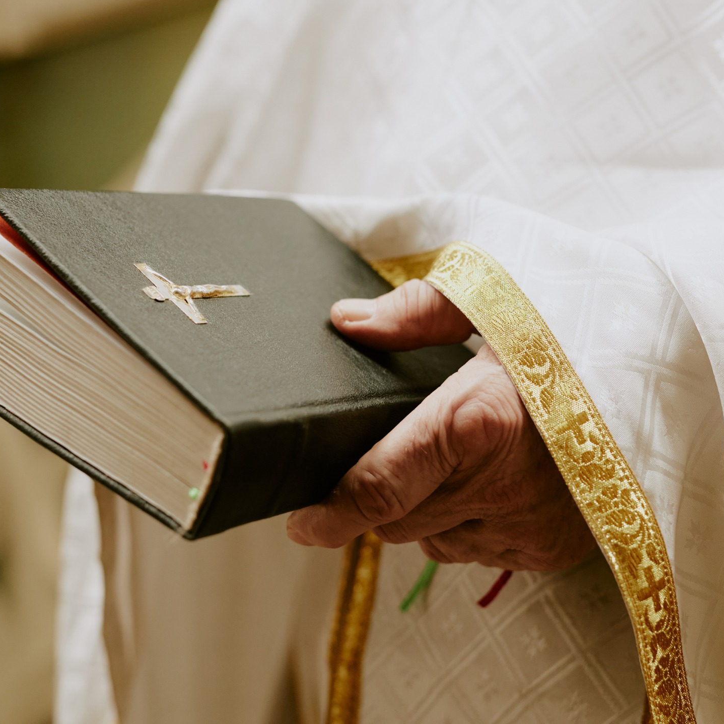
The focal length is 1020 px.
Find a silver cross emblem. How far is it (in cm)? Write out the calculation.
Location: (184, 291)
Edge pixels: (135, 266), (248, 296)
Apparent size = √((248 - 135)² + (296 - 266)²) = 117 px
Actual size ≈ 5.0 cm
Depth = focal length · actual size / apparent size = 1020 · 5.0 / 117 = 43.6 cm
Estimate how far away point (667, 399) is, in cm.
49.4
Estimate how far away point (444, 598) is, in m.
0.617
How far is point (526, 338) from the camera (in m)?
0.495
